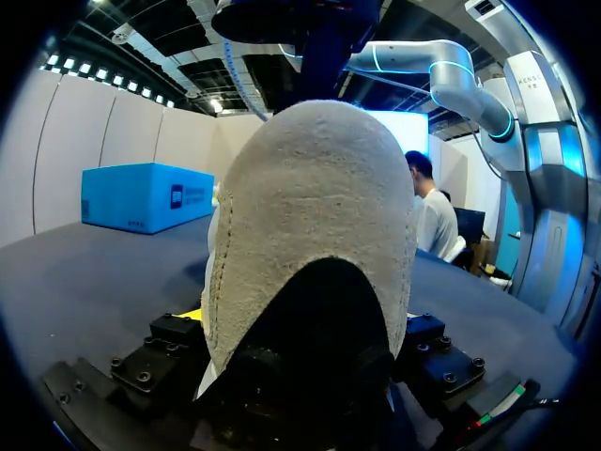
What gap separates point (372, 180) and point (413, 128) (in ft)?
6.477

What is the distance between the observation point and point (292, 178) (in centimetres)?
6.2

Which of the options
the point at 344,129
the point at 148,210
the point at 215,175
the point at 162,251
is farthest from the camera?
the point at 215,175

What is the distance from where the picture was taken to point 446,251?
0.799 m

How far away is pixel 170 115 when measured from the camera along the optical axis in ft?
5.819

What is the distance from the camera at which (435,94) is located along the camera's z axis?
294 millimetres

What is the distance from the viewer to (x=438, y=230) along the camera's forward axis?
0.796m

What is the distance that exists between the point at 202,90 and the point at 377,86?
418.8 centimetres

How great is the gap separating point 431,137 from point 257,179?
2706 mm

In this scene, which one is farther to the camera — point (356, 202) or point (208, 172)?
point (208, 172)

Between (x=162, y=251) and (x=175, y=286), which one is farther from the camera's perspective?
(x=162, y=251)

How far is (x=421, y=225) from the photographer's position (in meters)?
0.838

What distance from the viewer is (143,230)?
1.003 feet

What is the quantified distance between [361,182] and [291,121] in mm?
32

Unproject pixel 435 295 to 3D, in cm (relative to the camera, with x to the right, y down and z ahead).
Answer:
(17.6, 8.5, 20.2)

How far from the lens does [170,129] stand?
1.852 metres

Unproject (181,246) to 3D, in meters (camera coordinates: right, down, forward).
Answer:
(-0.190, 0.027, 0.283)

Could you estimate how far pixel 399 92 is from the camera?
2.849 m

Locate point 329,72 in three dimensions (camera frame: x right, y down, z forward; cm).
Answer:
(2.5, -13.1, 12.6)

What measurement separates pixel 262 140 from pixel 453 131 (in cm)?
467.2

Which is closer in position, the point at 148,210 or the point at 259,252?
the point at 259,252

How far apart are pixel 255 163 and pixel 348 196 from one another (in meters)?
0.033

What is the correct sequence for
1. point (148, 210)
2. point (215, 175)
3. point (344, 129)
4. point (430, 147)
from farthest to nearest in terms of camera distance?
point (215, 175), point (430, 147), point (148, 210), point (344, 129)
